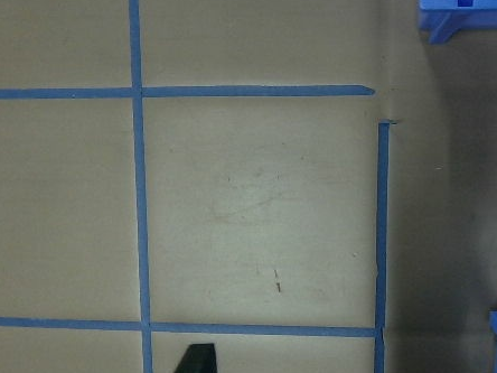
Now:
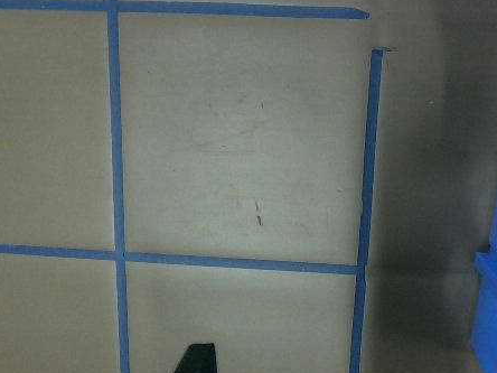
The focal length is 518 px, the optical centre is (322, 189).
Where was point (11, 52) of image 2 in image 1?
[44, 137]
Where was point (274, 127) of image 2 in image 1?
[290, 197]
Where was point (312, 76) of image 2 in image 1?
[324, 149]
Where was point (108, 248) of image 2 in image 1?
[134, 319]
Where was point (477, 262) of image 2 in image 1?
[492, 321]
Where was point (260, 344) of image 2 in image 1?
out of view
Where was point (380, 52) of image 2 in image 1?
[386, 124]
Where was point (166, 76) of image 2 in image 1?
[187, 154]
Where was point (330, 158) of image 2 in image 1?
[344, 225]
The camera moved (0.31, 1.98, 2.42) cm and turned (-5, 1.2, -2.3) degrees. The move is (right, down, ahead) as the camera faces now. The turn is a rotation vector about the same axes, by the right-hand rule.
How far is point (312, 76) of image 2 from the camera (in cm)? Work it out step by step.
In image 1: (324, 149)
Lens distortion: small
With the camera's turn undone = (324, 149) rotated by (5, -1.2, 2.3) degrees = (316, 103)
Shift in y = 103 - 76 = 27 px
Pixels from centre = 103 - 189 = -86 px
Depth = (focal length * move down - pixels from centre * move ahead) / shift = (518 * 1.98 - (-86) * 2.42) / 27 = (1025.64 - (-208.12)) / 27 = 1233.76 / 27 = 45.7 cm
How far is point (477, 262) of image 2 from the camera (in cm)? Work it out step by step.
In image 1: (492, 321)
Lens distortion: small
With the camera's turn undone = (492, 321) rotated by (5, -1.2, 2.3) degrees = (473, 279)
Shift in y = 279 - 262 = 17 px
Pixels from centre = 279 - 189 = 90 px
Depth = (focal length * move down - pixels from centre * move ahead) / shift = (518 * 1.98 - 90 * 2.42) / 17 = (1025.64 - 217.8) / 17 = 807.84 / 17 = 47.5 cm
